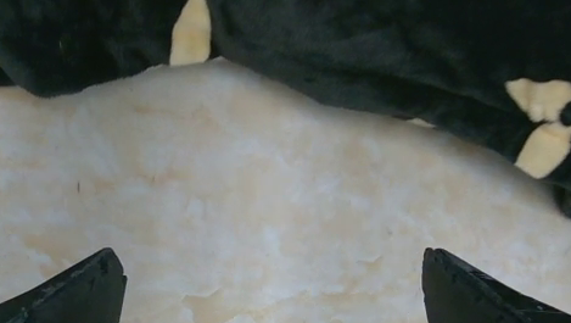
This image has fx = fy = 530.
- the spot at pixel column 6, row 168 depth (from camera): 14.8 inches
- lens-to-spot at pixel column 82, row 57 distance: 14.2 inches
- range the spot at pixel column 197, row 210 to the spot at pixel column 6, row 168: 5.6 inches
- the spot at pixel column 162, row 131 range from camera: 16.9 inches
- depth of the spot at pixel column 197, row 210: 16.4 inches
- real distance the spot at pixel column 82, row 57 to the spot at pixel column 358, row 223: 10.2 inches
